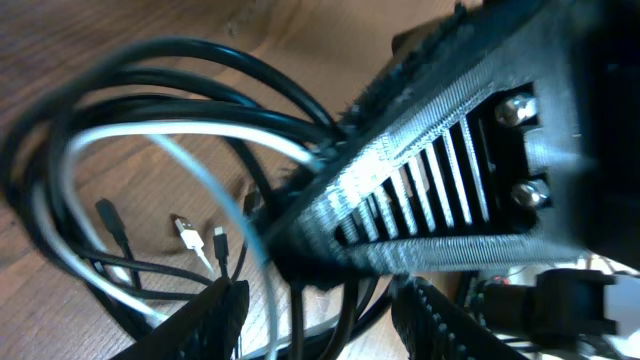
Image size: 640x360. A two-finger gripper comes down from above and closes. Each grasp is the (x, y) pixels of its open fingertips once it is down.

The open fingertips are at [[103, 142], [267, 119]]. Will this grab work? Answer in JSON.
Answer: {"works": false, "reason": "finger_hits_object"}

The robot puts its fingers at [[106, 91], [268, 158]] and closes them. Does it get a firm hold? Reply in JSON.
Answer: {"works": false, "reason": "finger_hits_object"}

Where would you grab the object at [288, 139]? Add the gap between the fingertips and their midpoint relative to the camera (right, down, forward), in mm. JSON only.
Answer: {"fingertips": [[184, 44], [194, 221]], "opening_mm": 52, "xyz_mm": [-38, -14, 92]}

